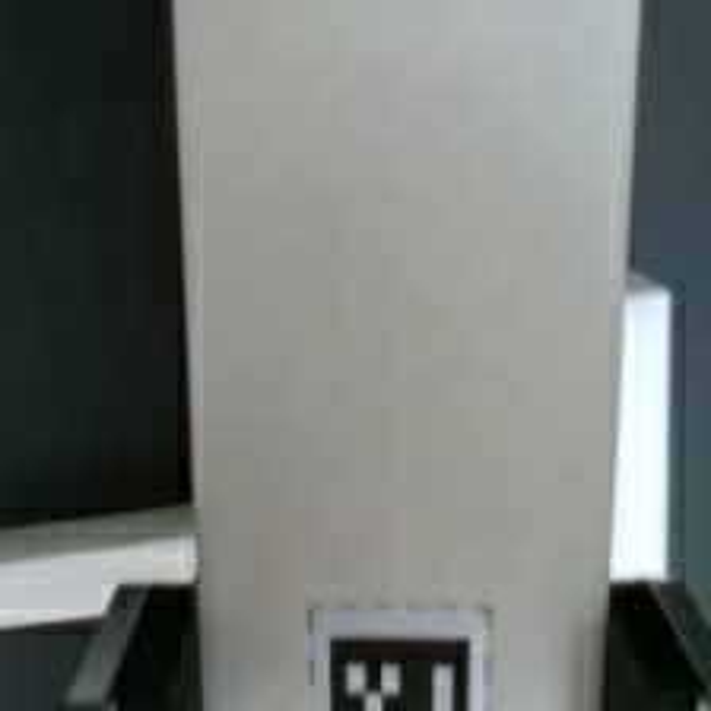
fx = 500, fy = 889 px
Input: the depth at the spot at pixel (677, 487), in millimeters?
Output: Around 271mm.
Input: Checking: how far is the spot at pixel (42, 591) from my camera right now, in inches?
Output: Around 10.3in.
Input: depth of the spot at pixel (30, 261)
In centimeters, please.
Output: Around 27.1cm.
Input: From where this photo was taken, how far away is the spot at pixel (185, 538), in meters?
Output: Around 0.264m.
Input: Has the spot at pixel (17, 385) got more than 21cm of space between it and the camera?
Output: Yes.
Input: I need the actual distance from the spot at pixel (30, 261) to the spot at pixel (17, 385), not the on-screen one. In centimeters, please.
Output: Around 4.0cm.
